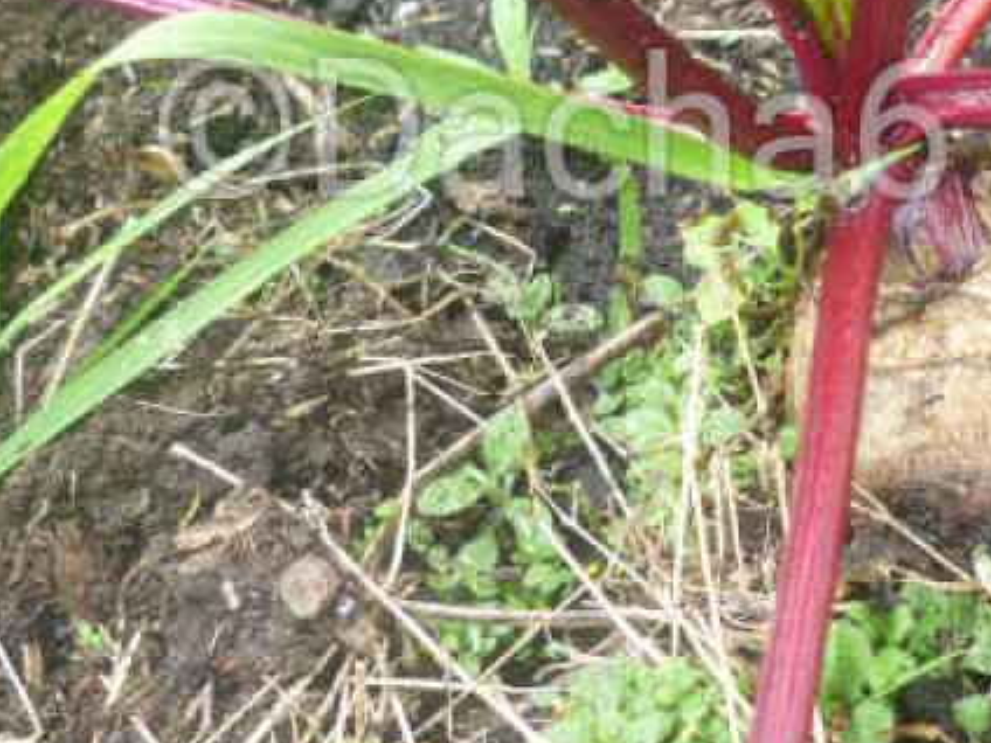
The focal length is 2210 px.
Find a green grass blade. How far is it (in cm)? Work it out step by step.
Position in the image: (447, 92)
Opposite edges: (134, 36), (798, 181)
Size in pixels = sqrt((798 - 134)**2 + (181 - 36)**2) = 680 px
True size ~ 12.3 cm
Depth = focal length * true size / size in pixels = 2210 * 12.3 / 680 = 40.0 cm
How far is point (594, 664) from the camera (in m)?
0.464
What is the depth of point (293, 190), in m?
0.529
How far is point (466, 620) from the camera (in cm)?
47.2
